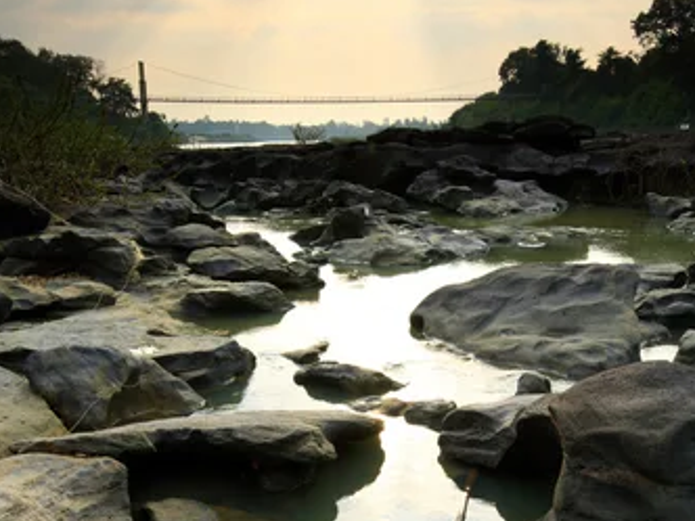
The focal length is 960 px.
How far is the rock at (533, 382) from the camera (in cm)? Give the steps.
Edge pixels: (516, 384), (551, 383)
Real size ≈ 15.9 cm
Size in the image = √((551 − 516)² + (384 − 383)²) = 35 px
Depth = focal length × real size / size in the image = 960 × 15.9 / 35 = 436.1 cm
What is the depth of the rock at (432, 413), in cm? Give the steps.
Edge pixels: (404, 407), (456, 407)
Real size ≈ 22.2 cm
Size in the image = 456 − 404 = 52 px
Depth = focal length × real size / size in the image = 960 × 22.2 / 52 = 409.8 cm
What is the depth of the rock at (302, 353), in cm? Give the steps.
Edge pixels: (283, 357), (328, 343)
Real size ≈ 26.5 cm
Size in the image = √((328 − 283)² + (357 − 343)²) = 47 px
Depth = focal length × real size / size in the image = 960 × 26.5 / 47 = 541.3 cm
